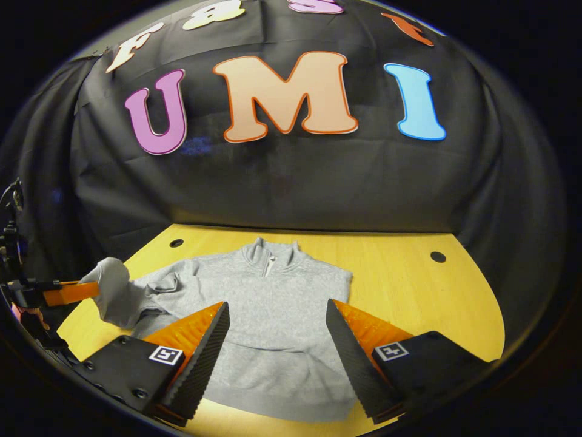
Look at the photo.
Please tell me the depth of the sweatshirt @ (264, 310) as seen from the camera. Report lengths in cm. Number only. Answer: 31.5
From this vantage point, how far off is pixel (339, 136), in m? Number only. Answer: 0.461
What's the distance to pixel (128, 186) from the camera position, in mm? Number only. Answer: 523
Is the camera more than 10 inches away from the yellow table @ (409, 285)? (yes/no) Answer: yes
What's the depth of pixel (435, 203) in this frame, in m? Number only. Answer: 0.497
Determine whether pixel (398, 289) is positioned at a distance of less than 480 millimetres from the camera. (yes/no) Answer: yes
